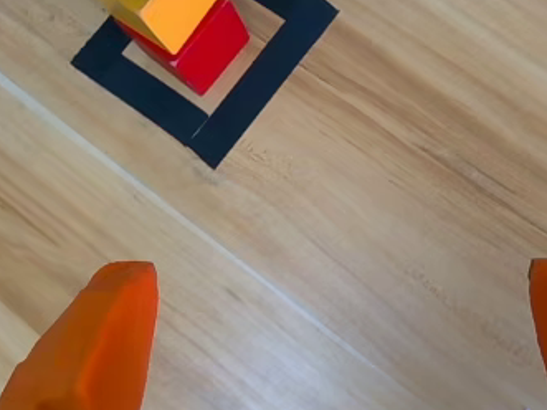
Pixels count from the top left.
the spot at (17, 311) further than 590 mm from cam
no

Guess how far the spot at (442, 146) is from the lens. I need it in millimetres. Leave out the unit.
308

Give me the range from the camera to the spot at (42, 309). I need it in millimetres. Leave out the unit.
331

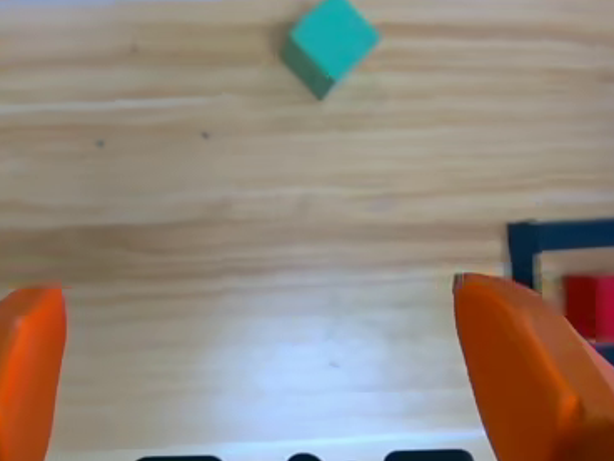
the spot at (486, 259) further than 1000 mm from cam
no

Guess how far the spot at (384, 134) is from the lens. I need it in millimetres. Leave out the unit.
434

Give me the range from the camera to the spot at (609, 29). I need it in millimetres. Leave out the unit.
465

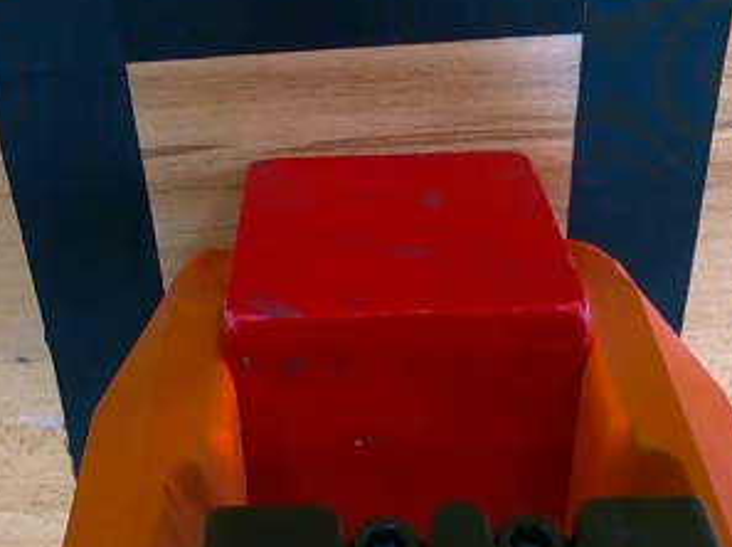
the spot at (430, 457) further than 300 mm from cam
no

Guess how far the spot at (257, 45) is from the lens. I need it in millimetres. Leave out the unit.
130

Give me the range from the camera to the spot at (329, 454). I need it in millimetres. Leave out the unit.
118

